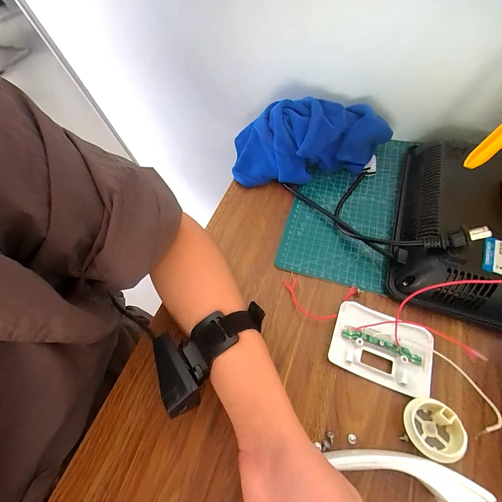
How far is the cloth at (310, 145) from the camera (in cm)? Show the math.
Endpoints: (234, 144), (392, 134)
Actual size ≈ 24.2 cm
Size in the image = √((392 − 234)² + (144 − 134)²) = 158 px
Focal length ≈ 250 px
Depth = focal length × actual size ÷ size in the image = 250 × 24.2 ÷ 158 = 38.3 cm
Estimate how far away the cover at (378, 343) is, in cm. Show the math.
Endpoints: (333, 330), (432, 369)
Actual size ≈ 11.5 cm
Size in the image = √((432 − 333)² + (369 − 330)²) = 106 px
Depth = focal length × actual size ÷ size in the image = 250 × 11.5 ÷ 106 = 27.1 cm
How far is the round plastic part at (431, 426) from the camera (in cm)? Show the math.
Endpoints: (435, 399), (435, 461)
Actual size ≈ 5.7 cm
Size in the image = 461 − 399 = 62 px
Depth = focal length × actual size ÷ size in the image = 250 × 5.7 ÷ 62 = 23.0 cm
